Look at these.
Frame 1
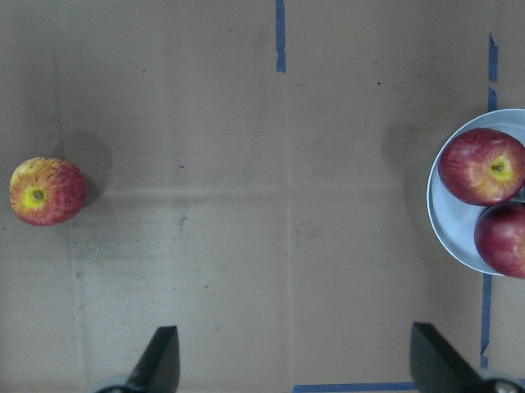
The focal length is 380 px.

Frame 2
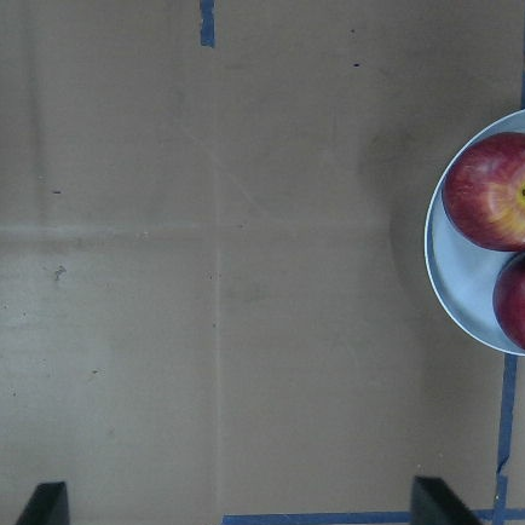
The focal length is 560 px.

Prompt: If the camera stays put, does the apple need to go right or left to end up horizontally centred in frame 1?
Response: Right

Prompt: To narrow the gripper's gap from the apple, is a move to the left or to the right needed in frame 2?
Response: Right

